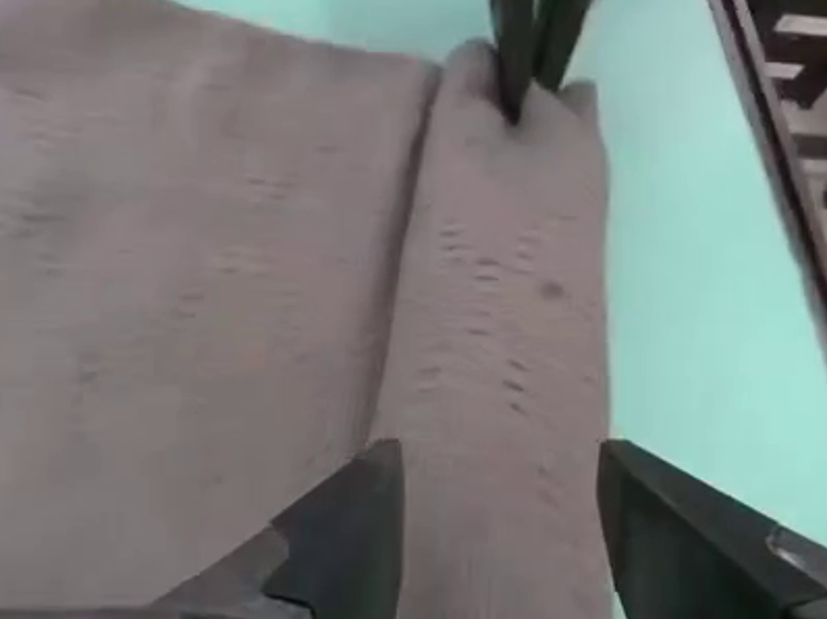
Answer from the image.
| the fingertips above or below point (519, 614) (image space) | above |
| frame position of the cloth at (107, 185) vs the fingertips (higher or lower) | higher |
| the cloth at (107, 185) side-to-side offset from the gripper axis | 4.7 inches left |
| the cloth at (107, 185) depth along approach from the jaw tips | 5.1 inches |
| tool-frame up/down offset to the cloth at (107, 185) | 1.3 inches up |
